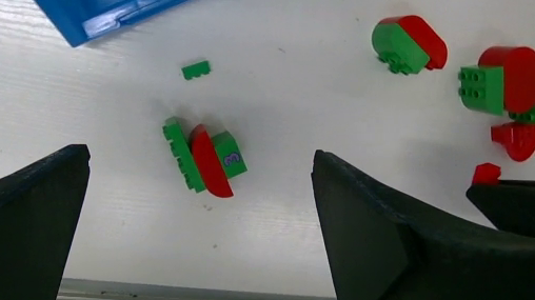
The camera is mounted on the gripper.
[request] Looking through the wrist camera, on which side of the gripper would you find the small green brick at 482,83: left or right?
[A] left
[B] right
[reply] B
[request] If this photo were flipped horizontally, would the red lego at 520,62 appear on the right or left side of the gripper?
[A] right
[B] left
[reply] B
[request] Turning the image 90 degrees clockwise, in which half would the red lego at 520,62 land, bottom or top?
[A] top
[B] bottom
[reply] B
